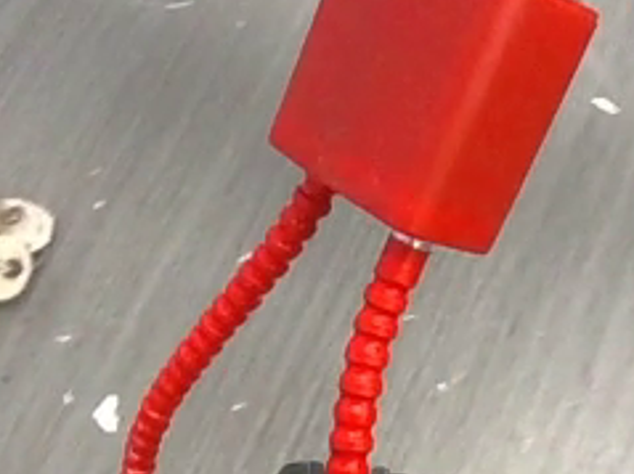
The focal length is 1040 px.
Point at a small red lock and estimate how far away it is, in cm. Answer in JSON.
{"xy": [436, 70], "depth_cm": 11.1}
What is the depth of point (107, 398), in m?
0.30
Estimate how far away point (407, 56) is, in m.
0.11
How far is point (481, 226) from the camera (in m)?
0.12
